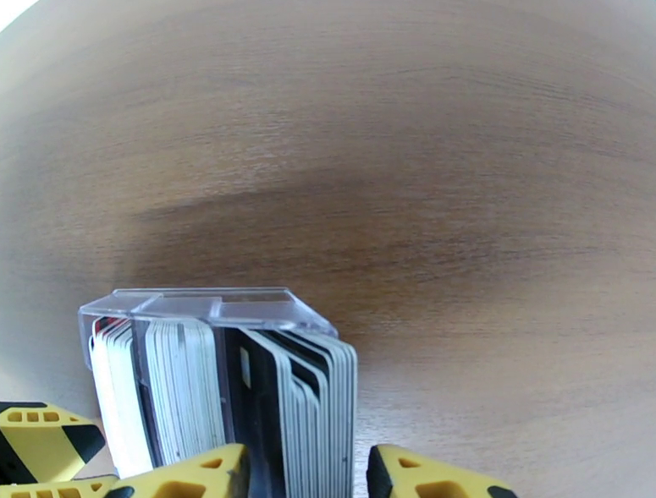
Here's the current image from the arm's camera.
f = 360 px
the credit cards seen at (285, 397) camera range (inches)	3
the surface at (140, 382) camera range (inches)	4
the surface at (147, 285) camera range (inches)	6
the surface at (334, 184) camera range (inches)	6
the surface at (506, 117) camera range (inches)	6
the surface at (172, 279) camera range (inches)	6
